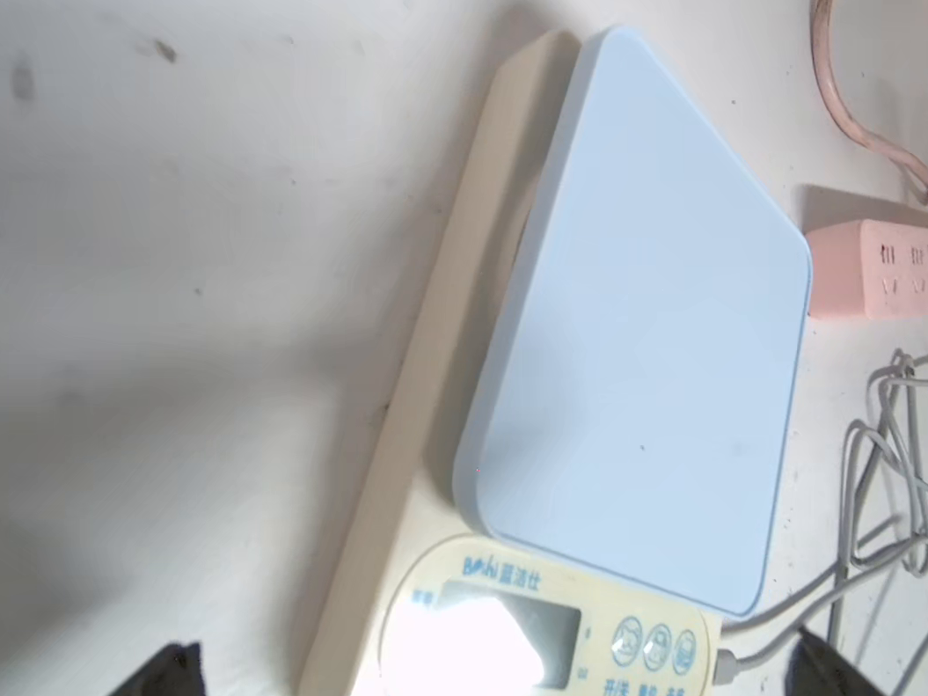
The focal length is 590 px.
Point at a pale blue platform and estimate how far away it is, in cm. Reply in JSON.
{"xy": [624, 433], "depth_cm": 14.6}
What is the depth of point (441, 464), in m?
0.129
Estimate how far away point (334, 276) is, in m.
0.136
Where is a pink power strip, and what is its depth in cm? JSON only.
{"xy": [883, 264], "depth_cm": 28.1}
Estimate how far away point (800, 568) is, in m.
0.276
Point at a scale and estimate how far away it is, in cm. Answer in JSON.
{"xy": [519, 653], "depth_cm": 14.0}
